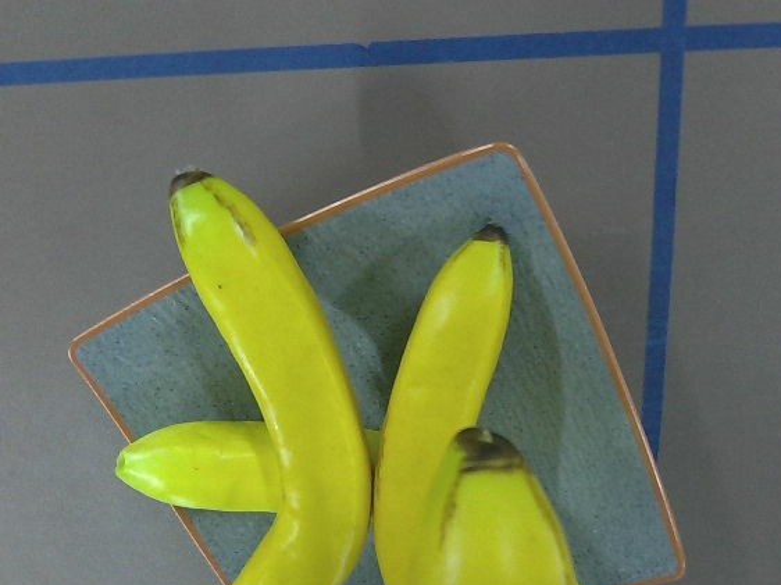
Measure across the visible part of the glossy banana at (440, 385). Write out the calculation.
Real size ≈ 14.2 cm
Endpoints: (379, 561), (496, 225)
Size in pixels = √((496 - 379)² + (561 - 225)²) = 356 px
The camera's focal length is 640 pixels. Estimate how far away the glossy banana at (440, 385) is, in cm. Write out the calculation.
Distance from the camera = focal length · real size / size in pixels = 640 · 14.2 / 356 = 25.5 cm
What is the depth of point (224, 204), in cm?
22.6
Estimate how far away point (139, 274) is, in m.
0.330
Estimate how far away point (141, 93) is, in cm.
30.1
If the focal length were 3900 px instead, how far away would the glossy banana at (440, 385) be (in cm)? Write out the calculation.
Distance from the camera = focal length · real size / size in pixels = 3900 · 14.2 / 356 = 155.6 cm
